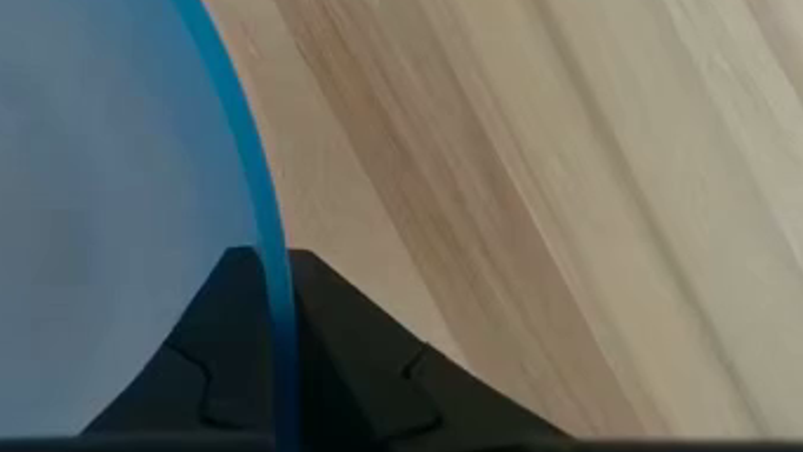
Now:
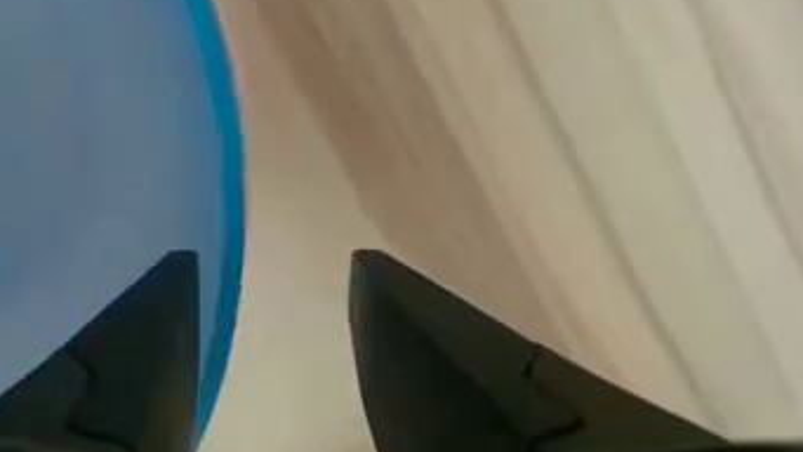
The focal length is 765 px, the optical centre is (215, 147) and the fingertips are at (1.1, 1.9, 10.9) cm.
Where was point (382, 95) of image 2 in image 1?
[469, 209]
